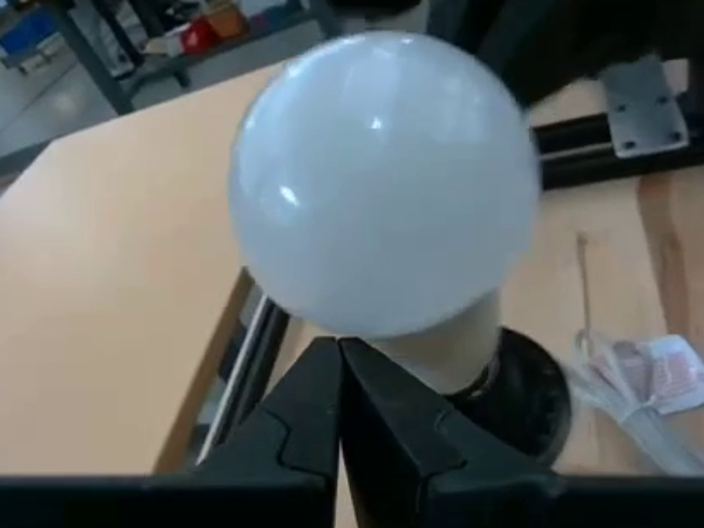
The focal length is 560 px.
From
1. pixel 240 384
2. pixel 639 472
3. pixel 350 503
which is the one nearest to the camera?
pixel 639 472

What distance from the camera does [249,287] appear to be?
0.573 metres

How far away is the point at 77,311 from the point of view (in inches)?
25.39

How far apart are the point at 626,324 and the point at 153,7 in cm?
308.2

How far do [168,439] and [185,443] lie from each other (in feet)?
0.049

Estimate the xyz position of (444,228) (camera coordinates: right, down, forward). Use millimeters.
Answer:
(16, -6, 100)

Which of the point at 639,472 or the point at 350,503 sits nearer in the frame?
the point at 639,472

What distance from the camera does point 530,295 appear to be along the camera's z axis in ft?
1.418

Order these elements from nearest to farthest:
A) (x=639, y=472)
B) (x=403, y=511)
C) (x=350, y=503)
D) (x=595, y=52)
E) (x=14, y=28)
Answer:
(x=403, y=511) < (x=595, y=52) < (x=639, y=472) < (x=350, y=503) < (x=14, y=28)

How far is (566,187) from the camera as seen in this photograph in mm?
499

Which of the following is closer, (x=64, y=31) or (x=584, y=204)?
(x=584, y=204)

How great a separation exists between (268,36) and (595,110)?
83.71 inches

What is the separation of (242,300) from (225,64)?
2.321m

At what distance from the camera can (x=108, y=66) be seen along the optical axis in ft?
8.997

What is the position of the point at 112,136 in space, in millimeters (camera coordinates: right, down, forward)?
(-477, -254, 1054)

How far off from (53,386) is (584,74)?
57.6cm

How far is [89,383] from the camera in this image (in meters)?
0.538

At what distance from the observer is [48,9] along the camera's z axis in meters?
2.338

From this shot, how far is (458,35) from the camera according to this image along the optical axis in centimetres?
15.5

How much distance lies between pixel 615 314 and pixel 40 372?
0.564 metres

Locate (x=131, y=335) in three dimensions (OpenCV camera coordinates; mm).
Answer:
(-236, 76, 569)

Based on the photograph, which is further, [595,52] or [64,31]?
[64,31]

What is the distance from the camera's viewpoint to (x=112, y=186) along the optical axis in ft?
2.886
